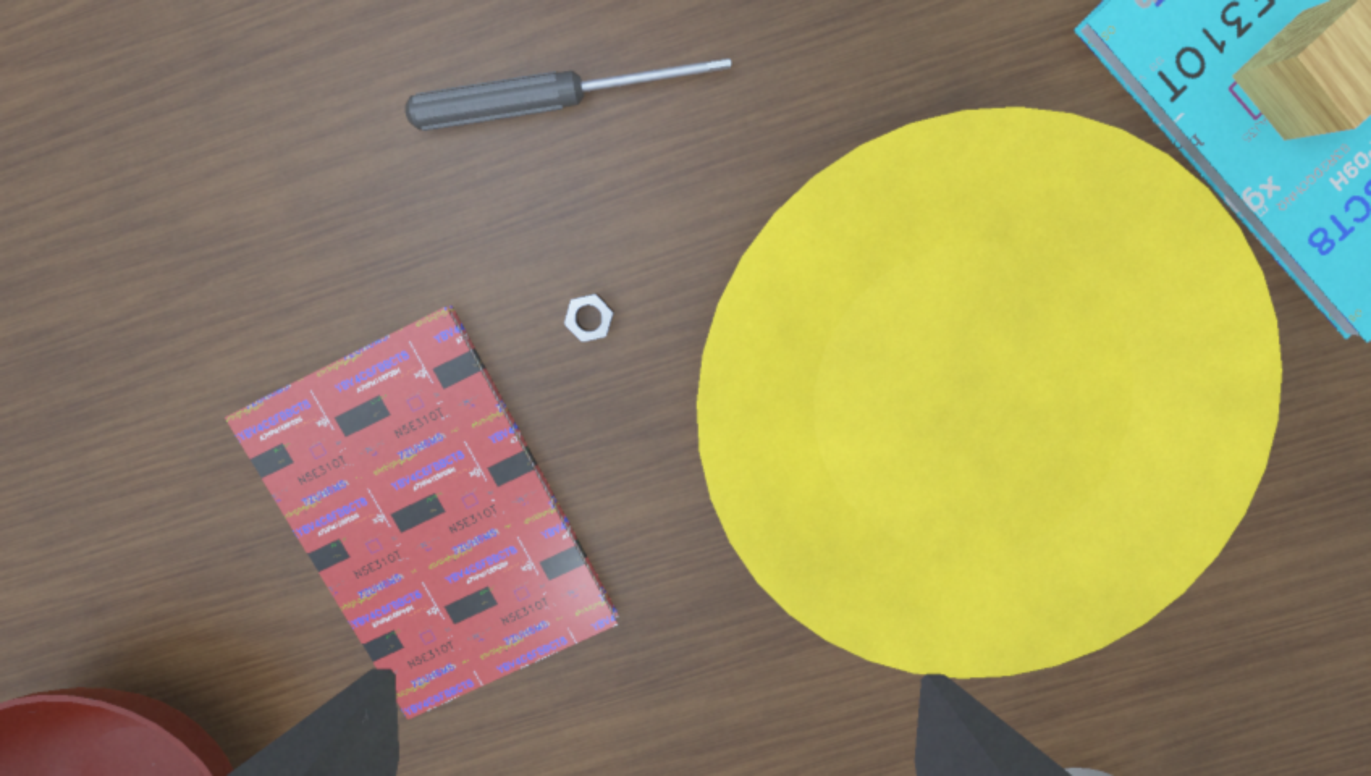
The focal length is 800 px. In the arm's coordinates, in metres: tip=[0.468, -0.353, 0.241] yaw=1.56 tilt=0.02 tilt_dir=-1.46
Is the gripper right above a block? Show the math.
Block: pixel (1315, 71)
Spot straight below the gripper: (678, 386)
Error right in the picture ≈ 0.240 m
Error up in the picture ≈ 0.136 m
Picture right, in the arm's axes = (cos(yaw), sin(yaw)) = (cos(1.56), sin(1.56)) = (0.011, 1.000)
Picture up, in the arm's axes = (-sin(yaw), cos(yaw)) = (-1.000, 0.011)
Move = error right × picture right + error up × picture up = 0.240 × (0.011, 1.000) + 0.136 × (-1.000, 0.011) = (-0.133, 0.241) m
Goal = tip + move = (0.468, -0.353) + (-0.133, 0.241) = (0.335, -0.112) m
Distance to move = √((-0.133)² + 0.241²) = 0.275 m
Lined up (within 0.02 m)? 0.275 ≥ 0.02, so no
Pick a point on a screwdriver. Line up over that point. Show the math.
Screwdriver: pixel (526, 96)
Spot straight below the gripper: (678, 386)
Error right in the picture ≈ -0.066 m
Error up in the picture ≈ 0.127 m
Picture right, in the arm's axes = (cos(yaw), sin(yaw)) = (cos(1.56), sin(1.56)) = (0.011, 1.000)
Picture up, in the arm's axes = (-sin(yaw), cos(yaw)) = (-1.000, 0.011)
Move = error right × picture right + error up × picture up = -0.066 × (0.011, 1.000) + 0.127 × (-1.000, 0.011) = (-0.128, -0.065) m
Goal = tip + move = (0.468, -0.353) + (-0.128, -0.065) = (0.340, -0.418) m
Distance to move = √((-0.128)² + (-0.065)²) = 0.144 m
Lined up before moving (within 0.02 m)? 0.144 ≥ 0.02, so no
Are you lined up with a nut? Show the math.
Nut: pixel (577, 327)
Spot straight below the gripper: (678, 386)
Error right in the picture ≈ -0.046 m
Error up in the picture ≈ 0.029 m
Picture right, in the arm's axes = (cos(yaw), sin(yaw)) = (cos(1.56), sin(1.56)) = (0.011, 1.000)
Picture up, in the arm's axes = (-sin(yaw), cos(yaw)) = (-1.000, 0.011)
Move = error right × picture right + error up × picture up = -0.046 × (0.011, 1.000) + 0.029 × (-1.000, 0.011) = (-0.030, -0.046) m
Goal = tip + move = (0.468, -0.353) + (-0.030, -0.046) = (0.438, -0.399) m
Distance to move = √((-0.030)² + (-0.046)²) = 0.055 m
Lined up (within 0.02 m)? 0.055 ≥ 0.02, so no
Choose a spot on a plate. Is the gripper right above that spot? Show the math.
Plate: pixel (988, 392)
Spot straight below the gripper: (678, 386)
Error right in the picture ≈ 0.145 m
Error up in the picture ≈ 0.002 m
Picture right, in the arm's axes = (cos(yaw), sin(yaw)) = (cos(1.56), sin(1.56)) = (0.011, 1.000)
Picture up, in the arm's axes = (-sin(yaw), cos(yaw)) = (-1.000, 0.011)
Move = error right × picture right + error up × picture up = 0.145 × (0.011, 1.000) + 0.002 × (-1.000, 0.011) = (0.000, 0.145) m
Goal = tip + move = (0.468, -0.353) + (0.000, 0.145) = (0.468, -0.208) m
Distance to move = √(0.000² + 0.145²) = 0.145 m
Lined up (within 0.02 m)? 0.145 ≥ 0.02, so no
